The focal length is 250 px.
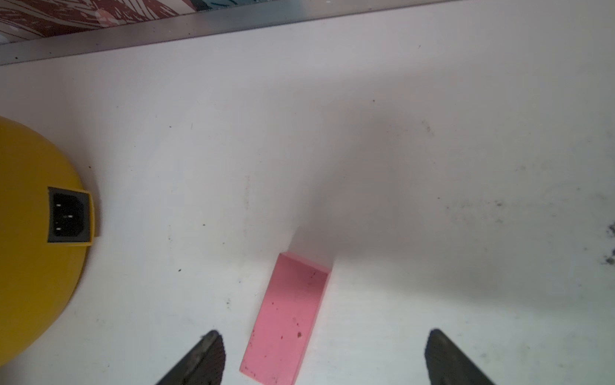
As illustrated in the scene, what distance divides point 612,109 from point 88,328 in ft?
1.083

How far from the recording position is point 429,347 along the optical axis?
88 mm

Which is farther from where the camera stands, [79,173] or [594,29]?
[79,173]

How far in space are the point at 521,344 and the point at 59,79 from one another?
0.351 meters

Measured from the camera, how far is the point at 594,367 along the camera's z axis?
10.5cm

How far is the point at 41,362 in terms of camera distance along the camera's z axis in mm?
176

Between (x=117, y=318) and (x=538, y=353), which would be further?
(x=117, y=318)

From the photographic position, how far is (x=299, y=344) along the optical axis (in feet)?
0.413

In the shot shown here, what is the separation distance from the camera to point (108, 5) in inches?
8.79

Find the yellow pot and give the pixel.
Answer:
(17, 250)

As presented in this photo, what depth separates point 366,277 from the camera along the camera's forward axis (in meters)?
0.136

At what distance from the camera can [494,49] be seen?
13.9 cm

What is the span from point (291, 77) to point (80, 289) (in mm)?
194

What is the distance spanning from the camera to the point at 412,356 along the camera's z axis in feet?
0.407

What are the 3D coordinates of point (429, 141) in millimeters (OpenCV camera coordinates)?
(70, -27, 139)

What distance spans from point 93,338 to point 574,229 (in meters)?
0.287

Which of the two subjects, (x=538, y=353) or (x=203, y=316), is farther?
(x=203, y=316)

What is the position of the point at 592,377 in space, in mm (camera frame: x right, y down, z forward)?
(133, 81, 104)
